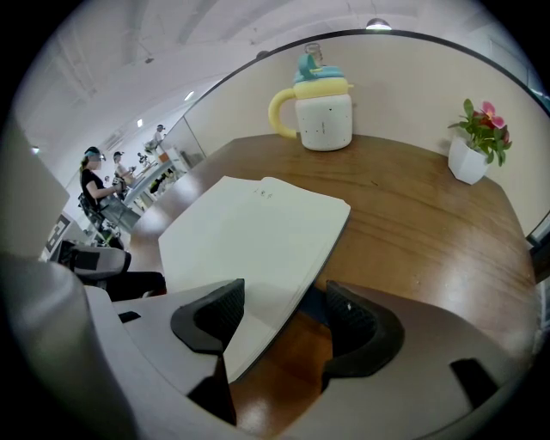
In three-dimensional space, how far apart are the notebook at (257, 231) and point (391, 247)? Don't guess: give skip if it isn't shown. 0.143m
